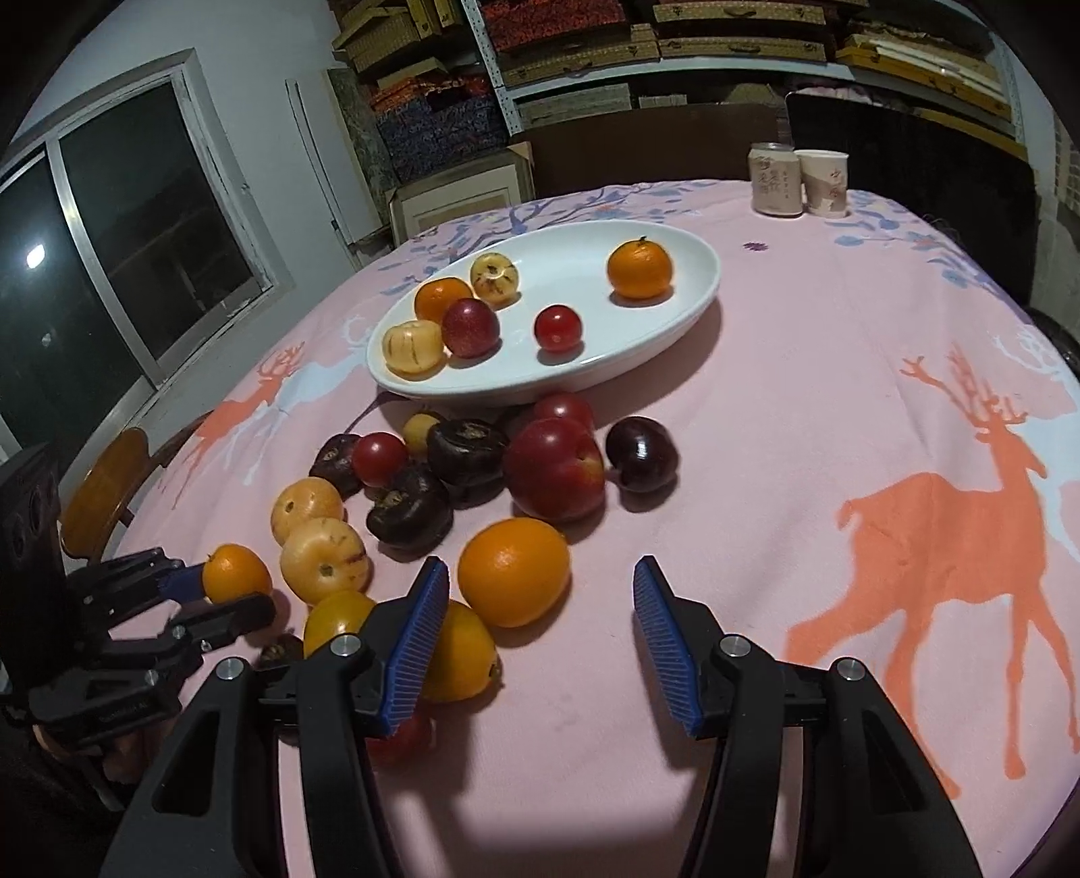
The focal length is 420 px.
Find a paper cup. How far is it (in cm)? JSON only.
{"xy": [823, 166], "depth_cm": 30.5}
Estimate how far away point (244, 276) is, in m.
1.10
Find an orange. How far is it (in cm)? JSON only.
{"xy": [515, 565], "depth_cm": 12.9}
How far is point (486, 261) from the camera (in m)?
0.30
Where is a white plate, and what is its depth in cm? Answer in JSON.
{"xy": [560, 263], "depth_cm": 34.6}
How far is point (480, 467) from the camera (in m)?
0.18
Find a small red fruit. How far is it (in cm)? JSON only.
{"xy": [557, 327], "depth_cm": 22.6}
